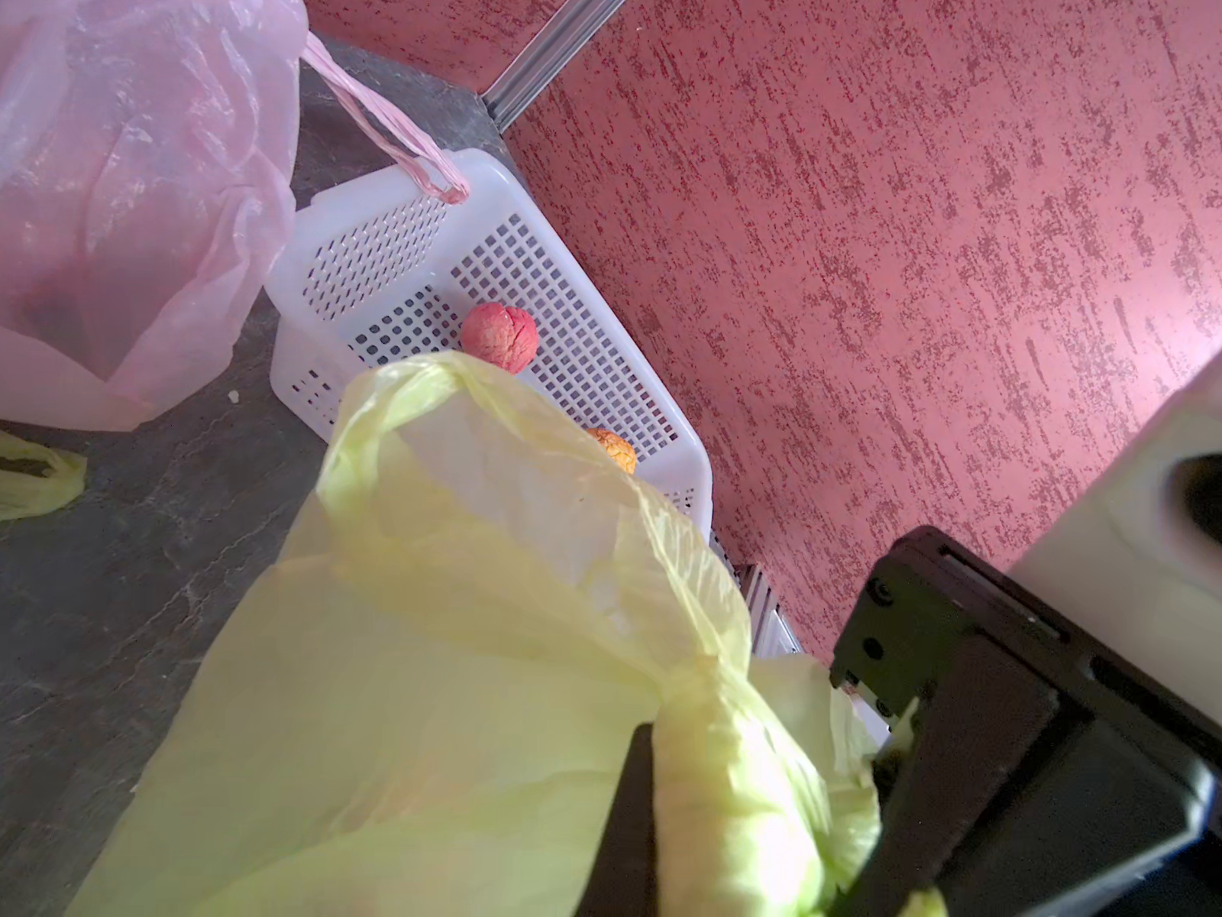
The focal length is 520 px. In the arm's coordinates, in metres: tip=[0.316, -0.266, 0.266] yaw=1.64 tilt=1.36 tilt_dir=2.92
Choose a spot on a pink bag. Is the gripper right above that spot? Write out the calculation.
Pink bag: pixel (116, 112)
Going straight down, the gripper lands at: (162, 863)
Gap right in the picture ≈ -0.155 m
Gap up in the picture ≈ 0.184 m
Picture right, in the arm's axes = (cos(yaw), sin(yaw)) = (cos(1.64), sin(1.64)) = (-0.069, 0.998)
Picture up, in the arm's axes = (-sin(yaw), cos(yaw)) = (-0.998, -0.069)
Move = gap right · picture right + gap up · picture up = -0.155 · (-0.069, 0.998) + 0.184 · (-0.998, -0.069) = (-0.173, -0.167) m
New position = tip + move = (0.316, -0.266) + (-0.173, -0.167) = (0.143, -0.433) m
Length of the move = √((-0.173)² + (-0.167)²) = 0.240 m
Lined up (within 0.02 m)? 0.240 ≥ 0.02, so no
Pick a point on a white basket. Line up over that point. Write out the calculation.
White basket: pixel (391, 259)
Going straight down, the gripper lands at: (162, 863)
Gap right in the picture ≈ -0.053 m (measured parallel to the ground, though from here the point appears right of the landing spot)
Gap up in the picture ≈ 0.323 m
Picture right, in the arm's axes = (cos(yaw), sin(yaw)) = (cos(1.64), sin(1.64)) = (-0.069, 0.998)
Picture up, in the arm's axes = (-sin(yaw), cos(yaw)) = (-0.998, -0.069)
Move = gap right · picture right + gap up · picture up = -0.053 · (-0.069, 0.998) + 0.323 · (-0.998, -0.069) = (-0.319, -0.075) m
New position = tip + move = (0.316, -0.266) + (-0.319, -0.075) = (-0.003, -0.341) m
Length of the move = √((-0.319)² + (-0.075)²) = 0.328 m
Already lined up (within 0.02 m)? 0.328 ≥ 0.02, so no
